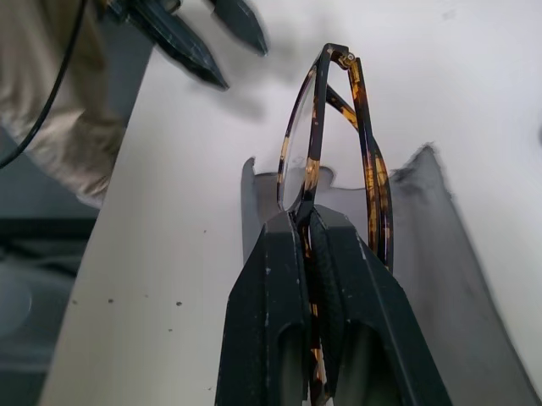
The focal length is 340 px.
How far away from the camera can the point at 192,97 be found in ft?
0.84

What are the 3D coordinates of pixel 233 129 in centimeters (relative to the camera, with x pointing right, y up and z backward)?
(-2.4, 5.2, -23.8)

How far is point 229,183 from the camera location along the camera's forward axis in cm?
21.5

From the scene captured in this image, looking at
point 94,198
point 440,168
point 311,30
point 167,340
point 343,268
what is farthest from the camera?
point 94,198

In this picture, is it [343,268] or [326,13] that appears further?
[326,13]

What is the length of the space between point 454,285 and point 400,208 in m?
0.05

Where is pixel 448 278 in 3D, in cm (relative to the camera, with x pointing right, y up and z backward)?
(9.9, -4.2, -18.3)

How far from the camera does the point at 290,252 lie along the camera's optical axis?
0.07 m

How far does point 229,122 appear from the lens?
0.794ft

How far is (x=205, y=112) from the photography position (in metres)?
0.25

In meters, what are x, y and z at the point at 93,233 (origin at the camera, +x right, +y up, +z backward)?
(-0.105, -0.018, -0.200)

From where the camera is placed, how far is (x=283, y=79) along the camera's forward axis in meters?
0.27

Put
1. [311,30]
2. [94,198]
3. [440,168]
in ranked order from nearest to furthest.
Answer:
[440,168] → [311,30] → [94,198]

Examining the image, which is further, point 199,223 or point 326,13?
point 326,13

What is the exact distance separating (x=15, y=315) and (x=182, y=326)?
235 mm

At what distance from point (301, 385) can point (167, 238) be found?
152 mm

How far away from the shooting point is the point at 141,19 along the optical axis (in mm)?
203

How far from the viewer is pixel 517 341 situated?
0.16 meters

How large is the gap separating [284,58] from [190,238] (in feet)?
0.57

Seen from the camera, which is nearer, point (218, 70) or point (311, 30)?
point (218, 70)

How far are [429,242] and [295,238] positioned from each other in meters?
0.15

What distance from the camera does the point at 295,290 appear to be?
0.06 metres

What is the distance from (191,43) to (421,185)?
0.551ft
